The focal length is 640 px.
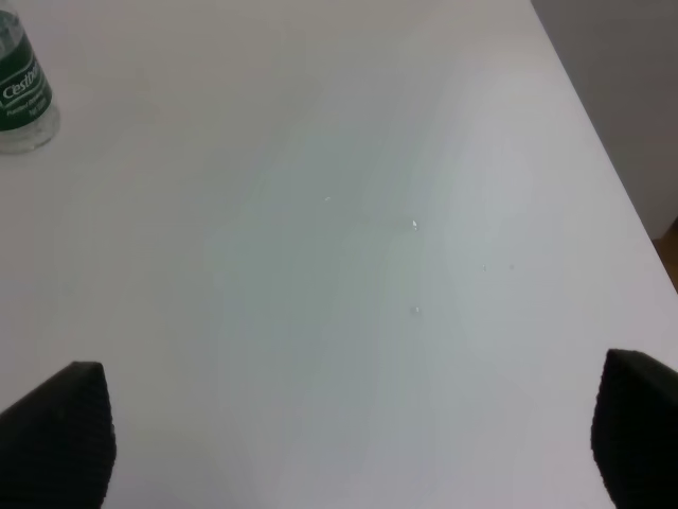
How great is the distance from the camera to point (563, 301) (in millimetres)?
379

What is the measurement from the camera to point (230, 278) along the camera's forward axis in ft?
1.180

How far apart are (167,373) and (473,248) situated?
0.632 ft

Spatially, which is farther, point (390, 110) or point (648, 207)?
point (648, 207)

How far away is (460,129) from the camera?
1.510 ft

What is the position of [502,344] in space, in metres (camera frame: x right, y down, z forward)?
(0.089, 0.049, 0.356)

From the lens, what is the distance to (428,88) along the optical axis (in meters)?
0.485

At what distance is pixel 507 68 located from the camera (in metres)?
0.512

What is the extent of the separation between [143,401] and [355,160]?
20.5 centimetres

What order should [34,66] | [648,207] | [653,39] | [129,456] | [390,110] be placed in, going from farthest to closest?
[648,207] > [653,39] > [390,110] > [34,66] > [129,456]

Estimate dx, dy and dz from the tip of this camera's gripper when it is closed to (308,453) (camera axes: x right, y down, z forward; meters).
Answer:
(-0.018, 0.063, 0.185)

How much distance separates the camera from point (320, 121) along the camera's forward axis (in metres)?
0.448

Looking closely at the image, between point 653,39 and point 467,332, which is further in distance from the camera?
point 653,39

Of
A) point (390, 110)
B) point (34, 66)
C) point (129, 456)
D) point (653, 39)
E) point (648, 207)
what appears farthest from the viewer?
point (648, 207)

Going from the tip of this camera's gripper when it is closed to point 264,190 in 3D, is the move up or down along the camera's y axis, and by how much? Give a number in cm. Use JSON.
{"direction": "up", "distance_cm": 7.1}

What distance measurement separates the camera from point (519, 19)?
1.819 ft

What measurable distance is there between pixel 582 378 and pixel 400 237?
0.422 feet

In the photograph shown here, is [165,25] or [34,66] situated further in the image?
[165,25]

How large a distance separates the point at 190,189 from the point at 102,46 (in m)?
0.156

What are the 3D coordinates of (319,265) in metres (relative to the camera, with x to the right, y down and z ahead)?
(-0.013, 0.006, 0.373)

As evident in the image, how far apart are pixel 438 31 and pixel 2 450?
0.506m

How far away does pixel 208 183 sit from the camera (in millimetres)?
401

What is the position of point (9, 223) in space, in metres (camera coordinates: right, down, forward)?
(-0.186, -0.018, 0.366)

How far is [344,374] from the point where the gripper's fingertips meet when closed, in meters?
0.214

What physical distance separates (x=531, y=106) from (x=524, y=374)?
22.9cm

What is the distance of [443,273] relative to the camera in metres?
0.381

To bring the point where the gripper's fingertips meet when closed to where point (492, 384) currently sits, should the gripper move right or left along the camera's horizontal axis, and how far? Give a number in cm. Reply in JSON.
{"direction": "right", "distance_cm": 7.7}
